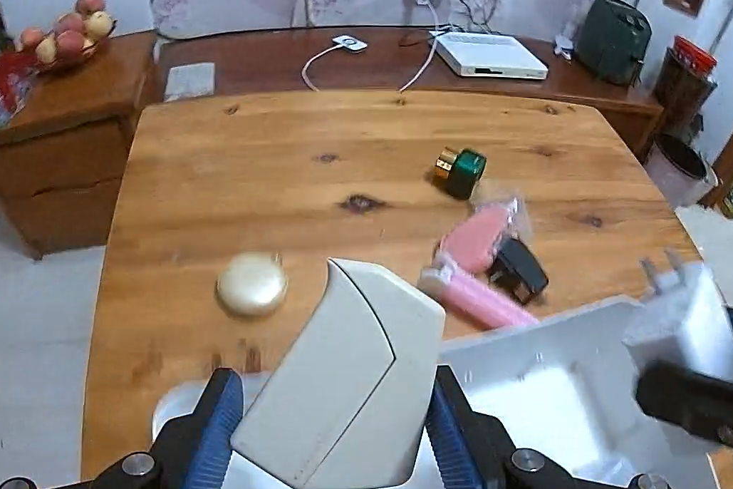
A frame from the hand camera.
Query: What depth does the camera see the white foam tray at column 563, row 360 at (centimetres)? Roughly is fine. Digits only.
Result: 30
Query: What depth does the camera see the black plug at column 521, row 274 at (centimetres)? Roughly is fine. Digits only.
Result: 34
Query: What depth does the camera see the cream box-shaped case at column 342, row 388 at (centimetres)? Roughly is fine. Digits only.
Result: 10
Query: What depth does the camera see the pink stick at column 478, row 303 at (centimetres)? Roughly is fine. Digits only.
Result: 32
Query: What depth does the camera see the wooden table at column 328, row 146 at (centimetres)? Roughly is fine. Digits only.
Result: 45
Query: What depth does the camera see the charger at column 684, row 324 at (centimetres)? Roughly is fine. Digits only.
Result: 10
